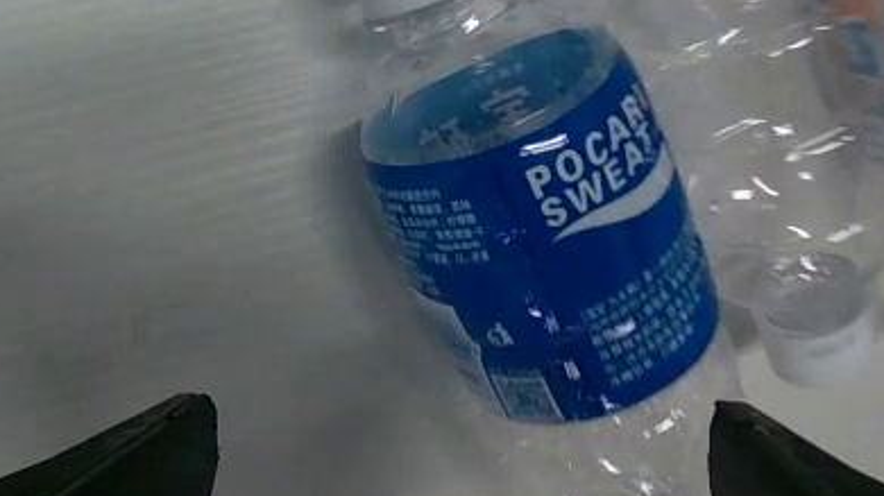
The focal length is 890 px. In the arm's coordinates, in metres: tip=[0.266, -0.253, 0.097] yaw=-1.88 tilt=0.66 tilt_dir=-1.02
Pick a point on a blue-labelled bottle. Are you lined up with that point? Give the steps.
Blue-labelled bottle: pixel (520, 161)
Spot straight below the gripper: (317, 266)
Error right in the image ≈ 0.024 m
Error up in the image ≈ 0.036 m
Image right, in the arm's axes = (cos(yaw), sin(yaw)) = (cos(-1.88), sin(-1.88)) = (-0.304, -0.953)
Image up, in the arm's axes = (-sin(yaw), cos(yaw)) = (0.953, -0.304)
Move = error right × image right + error up × image up = 0.024 × (-0.304, -0.953) + 0.036 × (0.953, -0.304) = (0.027, -0.034) m
Target = tip + move = (0.266, -0.253) + (0.027, -0.034) = (0.293, -0.287) m
Distance to move = √(0.027² + (-0.034)²) = 0.043 m
Lined up (within 0.02 m)? 0.043 ≥ 0.02, so no
